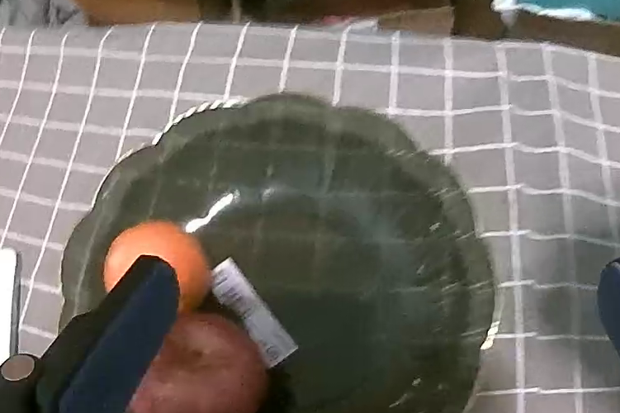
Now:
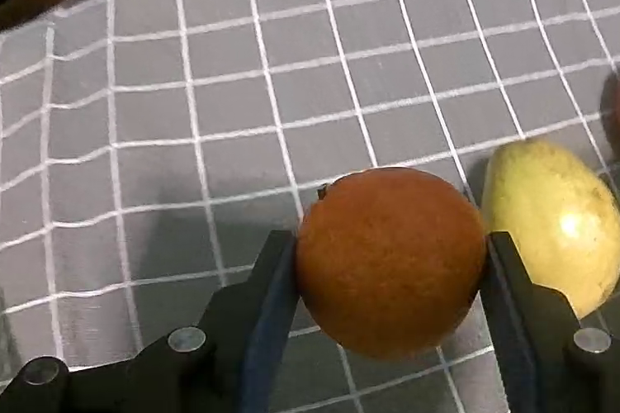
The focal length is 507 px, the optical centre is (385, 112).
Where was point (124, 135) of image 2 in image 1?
[568, 144]
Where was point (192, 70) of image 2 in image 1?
[601, 118]
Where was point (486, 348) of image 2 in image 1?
out of view
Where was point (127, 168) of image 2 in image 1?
[567, 165]
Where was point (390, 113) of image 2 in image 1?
out of view
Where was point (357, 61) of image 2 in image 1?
out of view
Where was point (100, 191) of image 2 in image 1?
[549, 174]
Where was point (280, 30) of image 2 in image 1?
out of view
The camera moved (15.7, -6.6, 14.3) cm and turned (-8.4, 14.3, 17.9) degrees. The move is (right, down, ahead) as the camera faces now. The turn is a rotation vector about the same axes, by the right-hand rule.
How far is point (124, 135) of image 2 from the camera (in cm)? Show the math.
Match in image 1: (568, 144)
Lens distortion: too large to triangulate
Estimated depth ≈ 21.8 cm
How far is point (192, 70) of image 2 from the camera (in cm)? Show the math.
Match in image 1: (601, 118)
Lens distortion: too large to triangulate
Estimated depth ≈ 24.8 cm
